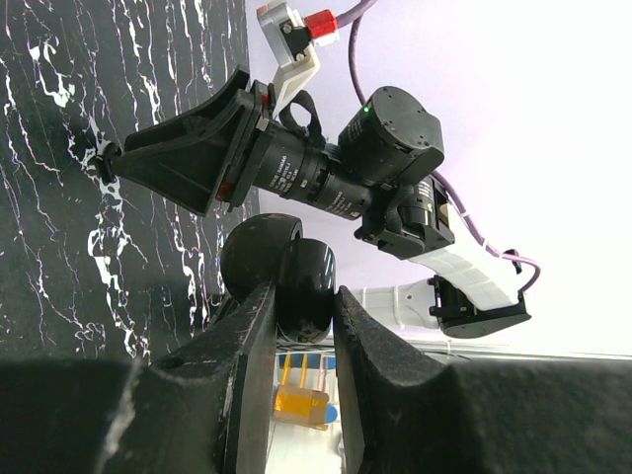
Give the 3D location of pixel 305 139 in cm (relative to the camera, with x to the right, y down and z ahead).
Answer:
(-0.3, -8.2, 31.7)

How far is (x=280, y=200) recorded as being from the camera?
0.872 meters

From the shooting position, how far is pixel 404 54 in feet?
2.394

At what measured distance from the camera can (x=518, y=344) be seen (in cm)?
92.9

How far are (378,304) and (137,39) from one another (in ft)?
1.462

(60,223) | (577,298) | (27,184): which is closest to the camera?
(27,184)

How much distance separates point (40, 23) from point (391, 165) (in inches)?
10.00

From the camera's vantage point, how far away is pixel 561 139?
2.457 ft

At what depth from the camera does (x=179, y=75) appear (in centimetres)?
44.6

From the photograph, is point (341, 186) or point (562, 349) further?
point (562, 349)

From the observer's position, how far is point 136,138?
318mm

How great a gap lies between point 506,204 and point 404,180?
599 millimetres

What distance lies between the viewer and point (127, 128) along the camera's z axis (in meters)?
0.346

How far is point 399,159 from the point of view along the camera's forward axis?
286 mm

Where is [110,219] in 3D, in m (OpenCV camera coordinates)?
(-0.167, -0.017, 0.323)

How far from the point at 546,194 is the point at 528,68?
25.3cm
